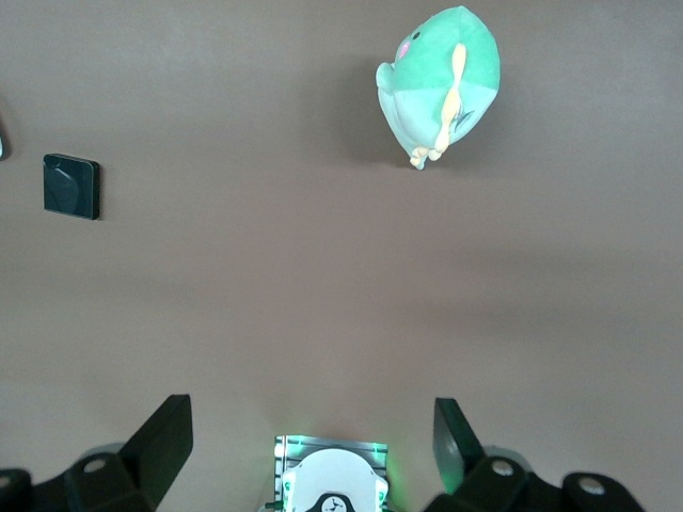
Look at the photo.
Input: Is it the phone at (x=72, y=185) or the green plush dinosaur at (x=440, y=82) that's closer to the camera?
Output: green plush dinosaur
